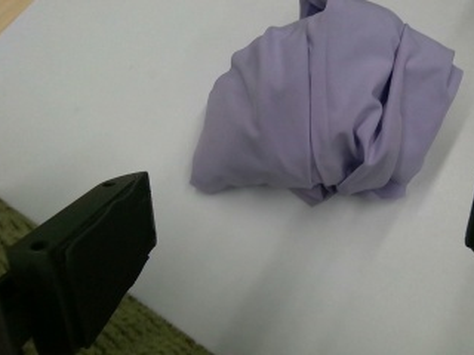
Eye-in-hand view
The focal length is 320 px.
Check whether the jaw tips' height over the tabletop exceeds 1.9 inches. yes
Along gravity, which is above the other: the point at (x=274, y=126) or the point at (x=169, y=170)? the point at (x=274, y=126)
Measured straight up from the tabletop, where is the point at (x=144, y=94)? 0.0 inches
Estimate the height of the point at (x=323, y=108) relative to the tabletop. 2.8 inches
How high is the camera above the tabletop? 8.5 inches
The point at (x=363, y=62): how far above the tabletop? 2.9 inches
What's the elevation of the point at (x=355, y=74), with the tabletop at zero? 2.9 inches
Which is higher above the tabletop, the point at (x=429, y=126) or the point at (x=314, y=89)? the point at (x=314, y=89)
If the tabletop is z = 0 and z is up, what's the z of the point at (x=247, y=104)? 2.1 inches
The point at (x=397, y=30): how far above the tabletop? 2.8 inches
